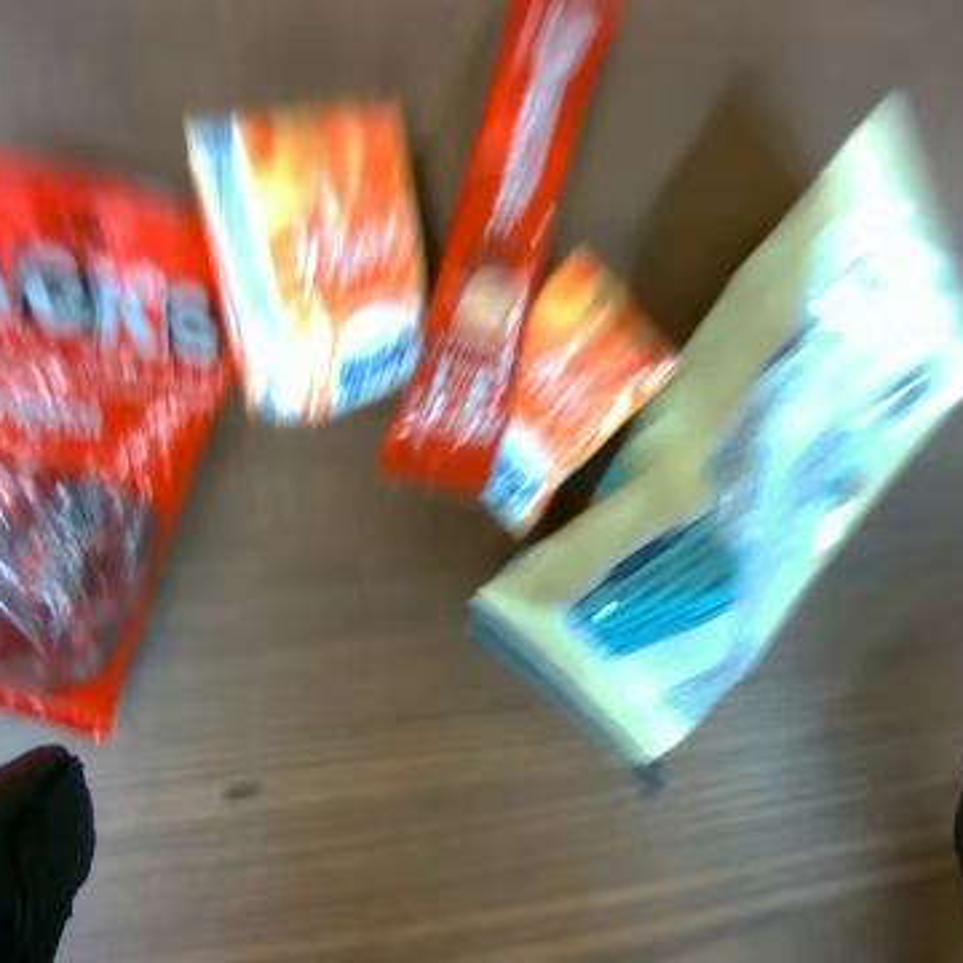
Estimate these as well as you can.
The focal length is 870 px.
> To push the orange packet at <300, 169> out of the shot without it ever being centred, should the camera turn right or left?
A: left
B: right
B
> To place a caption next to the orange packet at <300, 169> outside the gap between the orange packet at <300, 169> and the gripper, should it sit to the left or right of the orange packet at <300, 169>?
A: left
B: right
A
